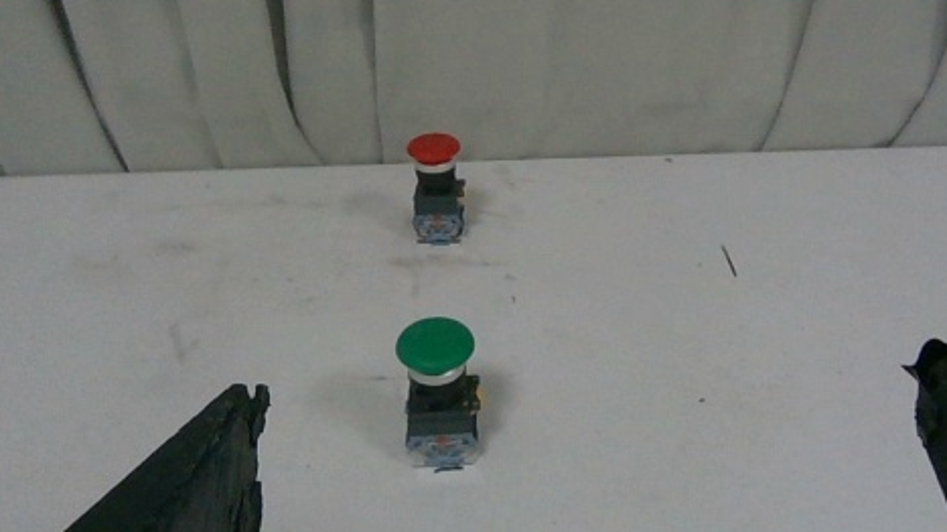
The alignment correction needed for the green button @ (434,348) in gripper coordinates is 0.04 metres to the left and 0.19 metres down.
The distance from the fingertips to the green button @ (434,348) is 0.30 metres.
